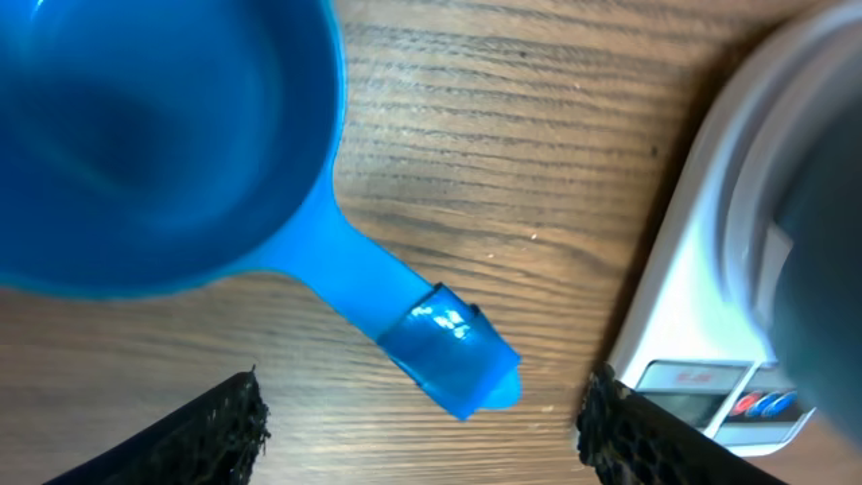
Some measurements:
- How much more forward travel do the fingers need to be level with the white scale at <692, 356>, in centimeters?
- 8 cm more.
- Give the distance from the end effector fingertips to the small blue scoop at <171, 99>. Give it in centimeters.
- Around 10 cm, I'd say.
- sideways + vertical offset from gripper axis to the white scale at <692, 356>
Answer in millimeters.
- You'd move 117 mm right and 59 mm down.
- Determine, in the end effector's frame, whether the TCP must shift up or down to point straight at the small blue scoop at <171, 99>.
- Shift up.
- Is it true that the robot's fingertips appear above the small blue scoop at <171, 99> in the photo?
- No.
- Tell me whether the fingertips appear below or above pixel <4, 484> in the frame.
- In the frame, the fingertips are above pixel <4, 484>.
